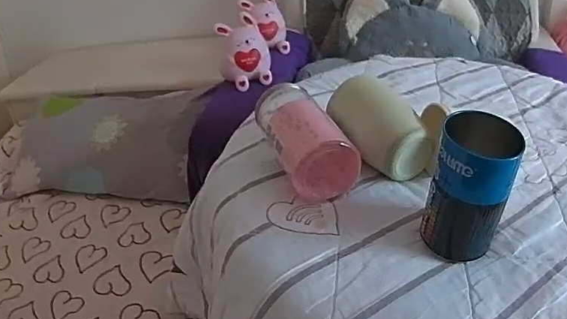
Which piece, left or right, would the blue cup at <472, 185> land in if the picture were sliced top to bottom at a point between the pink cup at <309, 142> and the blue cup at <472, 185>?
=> Right.
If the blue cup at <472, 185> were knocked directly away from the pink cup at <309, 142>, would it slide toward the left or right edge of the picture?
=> Right.
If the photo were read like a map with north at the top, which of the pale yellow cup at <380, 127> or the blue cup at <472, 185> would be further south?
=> The blue cup.
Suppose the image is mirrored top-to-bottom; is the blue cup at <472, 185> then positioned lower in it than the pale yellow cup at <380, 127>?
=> No.
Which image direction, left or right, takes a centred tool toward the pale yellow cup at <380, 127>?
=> Right.
